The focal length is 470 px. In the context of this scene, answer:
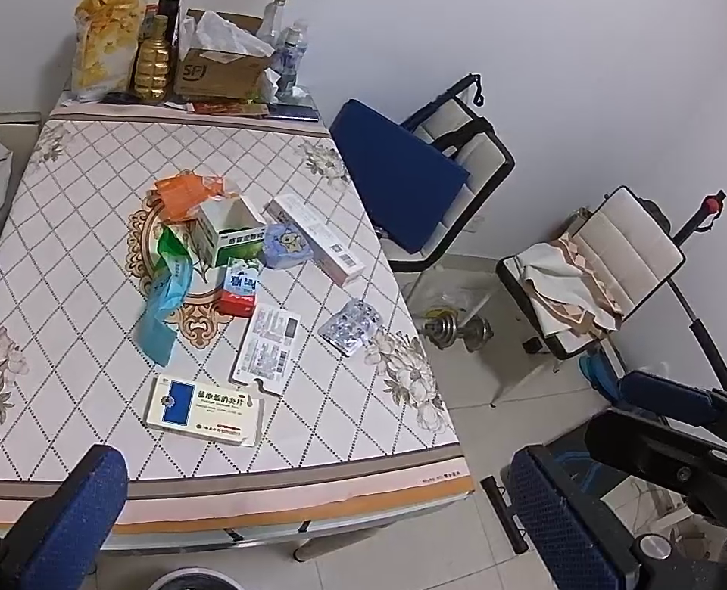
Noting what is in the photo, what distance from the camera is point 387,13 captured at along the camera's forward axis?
3.668 feet

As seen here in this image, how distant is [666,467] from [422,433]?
21.69 inches

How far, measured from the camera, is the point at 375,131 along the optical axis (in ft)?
4.38

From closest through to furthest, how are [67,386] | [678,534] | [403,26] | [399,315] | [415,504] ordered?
[67,386]
[415,504]
[399,315]
[403,26]
[678,534]

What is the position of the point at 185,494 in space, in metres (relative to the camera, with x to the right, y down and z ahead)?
(-0.199, 0.227, 0.466)

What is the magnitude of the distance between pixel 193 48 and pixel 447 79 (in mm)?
814

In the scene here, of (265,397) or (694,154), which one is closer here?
(265,397)

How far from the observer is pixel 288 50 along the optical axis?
106.1 cm

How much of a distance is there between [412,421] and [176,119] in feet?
2.64

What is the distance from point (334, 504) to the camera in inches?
20.86

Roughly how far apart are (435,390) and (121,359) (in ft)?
1.51

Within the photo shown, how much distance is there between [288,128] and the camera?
1.06 metres

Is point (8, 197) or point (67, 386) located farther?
point (8, 197)

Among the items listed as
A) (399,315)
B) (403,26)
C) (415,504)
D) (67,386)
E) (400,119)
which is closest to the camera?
(67,386)

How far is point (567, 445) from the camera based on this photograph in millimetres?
1547

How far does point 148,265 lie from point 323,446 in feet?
1.23

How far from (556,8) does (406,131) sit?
26.41 inches

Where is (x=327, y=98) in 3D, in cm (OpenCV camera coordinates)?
(-9.8, -59.0, 130.7)

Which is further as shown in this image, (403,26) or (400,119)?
(400,119)

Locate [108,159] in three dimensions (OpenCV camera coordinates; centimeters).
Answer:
(-48.1, -26.8, 76.9)

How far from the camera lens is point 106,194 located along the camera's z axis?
0.71m

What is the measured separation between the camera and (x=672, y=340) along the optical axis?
1838 millimetres

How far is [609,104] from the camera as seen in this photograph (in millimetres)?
1553
